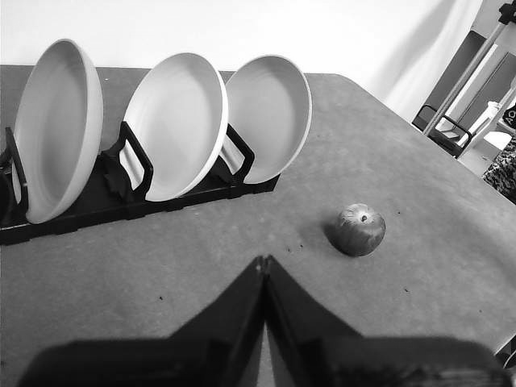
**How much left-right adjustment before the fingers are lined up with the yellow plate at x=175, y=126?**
125 millimetres left

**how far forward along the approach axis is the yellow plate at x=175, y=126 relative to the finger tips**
408 millimetres

